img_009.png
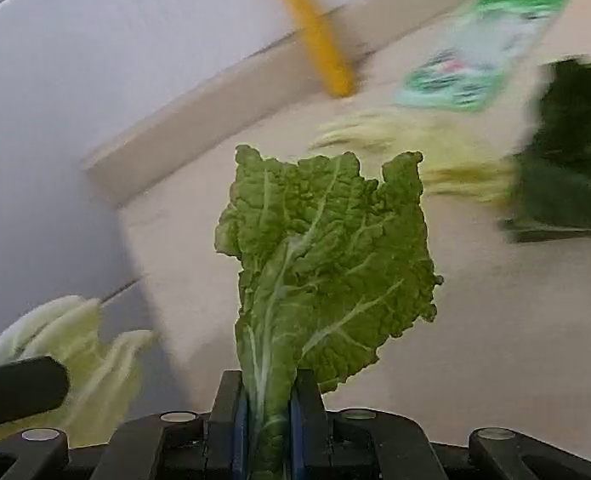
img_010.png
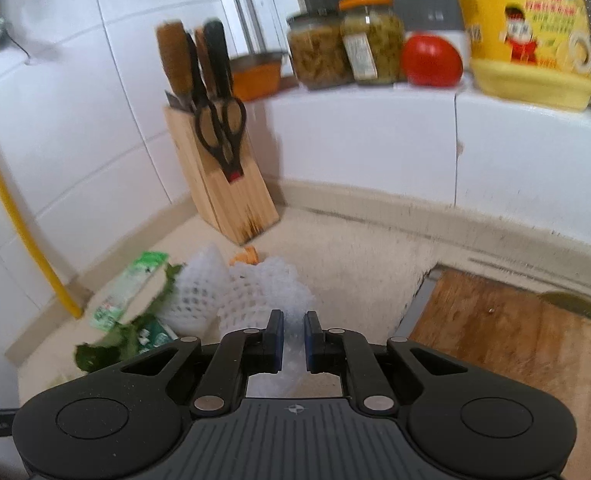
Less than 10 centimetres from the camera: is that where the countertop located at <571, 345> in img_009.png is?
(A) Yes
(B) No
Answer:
(B)
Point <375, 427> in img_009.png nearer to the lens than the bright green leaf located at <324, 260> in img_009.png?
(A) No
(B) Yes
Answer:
(B)
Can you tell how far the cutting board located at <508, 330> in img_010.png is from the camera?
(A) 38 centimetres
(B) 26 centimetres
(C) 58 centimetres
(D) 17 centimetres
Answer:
(D)
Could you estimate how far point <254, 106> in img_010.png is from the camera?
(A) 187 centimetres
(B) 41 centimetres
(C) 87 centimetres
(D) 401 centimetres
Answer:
(B)
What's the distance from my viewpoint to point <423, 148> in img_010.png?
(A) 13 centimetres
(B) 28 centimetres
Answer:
(B)
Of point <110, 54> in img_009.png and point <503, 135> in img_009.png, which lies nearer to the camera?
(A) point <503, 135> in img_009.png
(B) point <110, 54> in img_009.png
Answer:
(A)
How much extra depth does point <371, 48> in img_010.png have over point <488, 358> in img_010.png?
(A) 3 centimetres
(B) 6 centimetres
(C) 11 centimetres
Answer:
(C)
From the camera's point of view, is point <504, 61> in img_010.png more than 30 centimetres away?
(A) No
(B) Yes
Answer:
(A)
